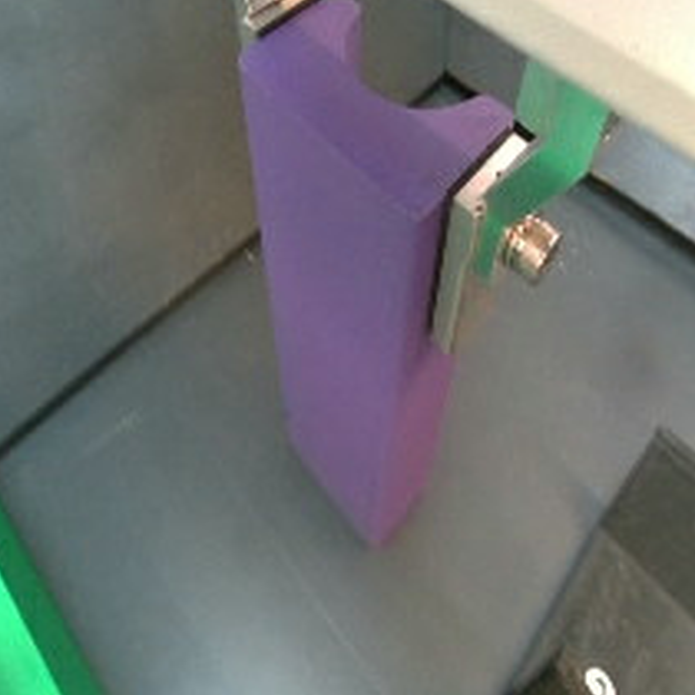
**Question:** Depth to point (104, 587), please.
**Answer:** 21.6 cm

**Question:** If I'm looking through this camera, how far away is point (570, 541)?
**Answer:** 22.5 cm

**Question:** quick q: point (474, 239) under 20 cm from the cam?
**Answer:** yes

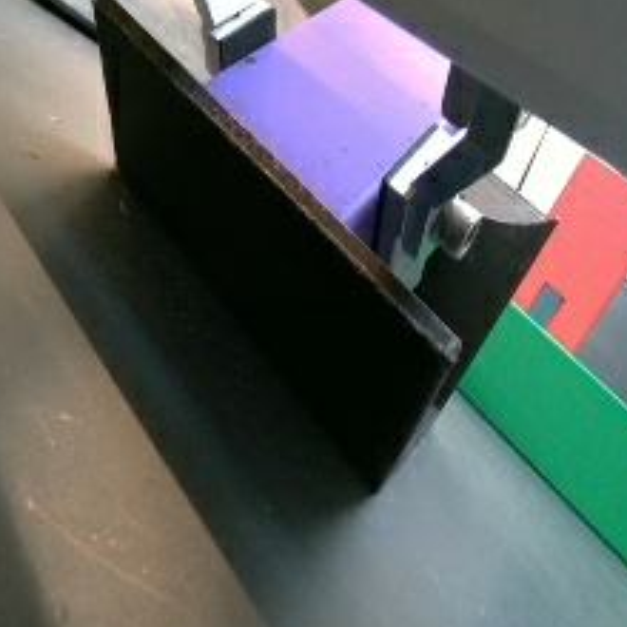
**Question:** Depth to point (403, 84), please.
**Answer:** 12.4 cm

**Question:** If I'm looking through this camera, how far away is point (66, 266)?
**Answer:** 9.2 cm

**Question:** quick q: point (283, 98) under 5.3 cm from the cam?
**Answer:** no

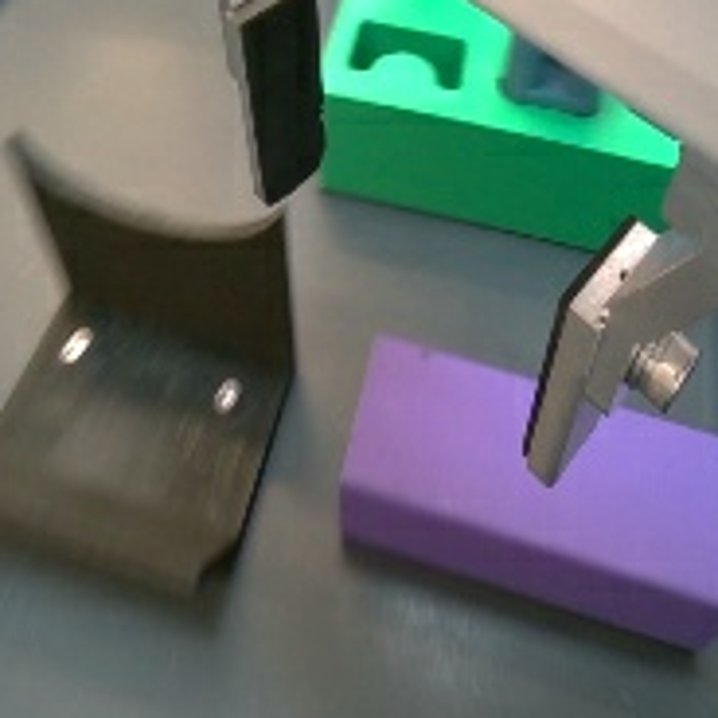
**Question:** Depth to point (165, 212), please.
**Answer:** 34.8 cm

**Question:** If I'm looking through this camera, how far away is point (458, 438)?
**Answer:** 24.0 cm

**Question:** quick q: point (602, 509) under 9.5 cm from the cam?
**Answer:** no

